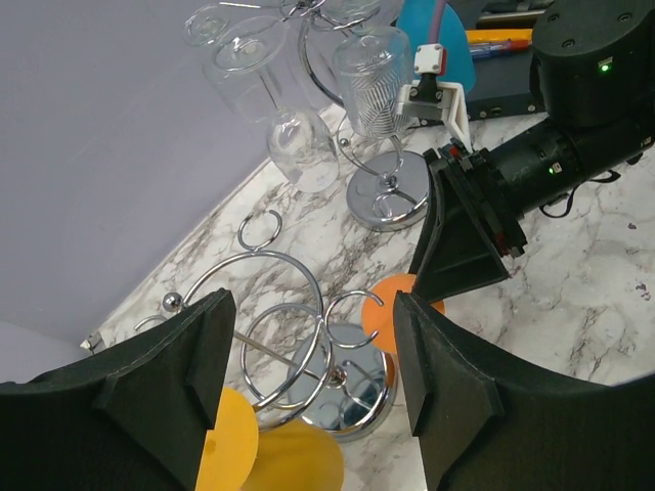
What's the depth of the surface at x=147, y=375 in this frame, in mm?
81mm.
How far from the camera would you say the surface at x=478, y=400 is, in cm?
6.8cm.
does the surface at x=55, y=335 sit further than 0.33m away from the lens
Yes.
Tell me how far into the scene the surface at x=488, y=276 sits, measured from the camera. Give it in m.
0.305m.
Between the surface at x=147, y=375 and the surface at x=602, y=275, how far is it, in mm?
519mm.
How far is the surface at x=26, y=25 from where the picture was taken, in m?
0.490m.
